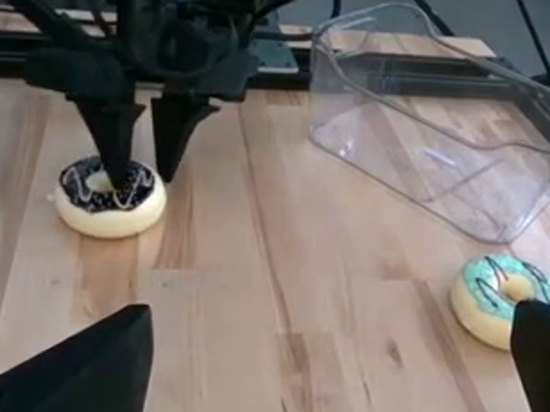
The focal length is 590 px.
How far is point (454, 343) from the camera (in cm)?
41.7
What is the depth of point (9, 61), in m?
0.59
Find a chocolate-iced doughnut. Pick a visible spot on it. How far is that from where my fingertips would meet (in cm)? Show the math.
Where the fingertips would meet: pixel (350, 336), depth: about 10.9 cm
Chocolate-iced doughnut: pixel (106, 212), depth: about 42.7 cm
Forward = object depth - fingertip depth = 42.7 - 10.9 = 31.8 cm
Right of the fingertips: about -14.8 cm
Down from the fingertips: about -3.7 cm
Total distance = sqrt(forward^2 + right^2 + down^2) = sqrt(31.8^2 + (-14.8)^2 + (-3.7)^2) = 35.3 cm
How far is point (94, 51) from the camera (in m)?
0.39
